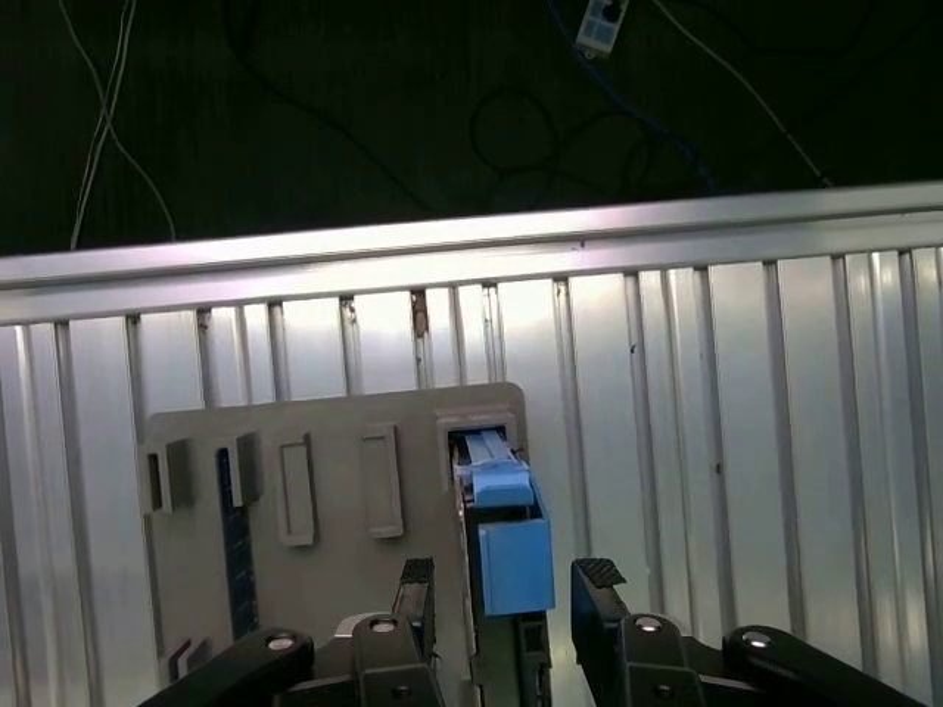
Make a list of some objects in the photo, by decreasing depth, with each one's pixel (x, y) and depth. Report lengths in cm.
- black cable: [839, 92]; 116.9 cm
- black cable: [864, 21]; 116.8 cm
- black cable: [637, 165]; 116.6 cm
- blue cable: [598, 78]; 115.8 cm
- white cable: [114, 86]; 115.6 cm
- black cable: [237, 46]; 115.2 cm
- gray plastic panel: [335, 494]; 31.6 cm
- blue plastic connector: [516, 558]; 16.8 cm

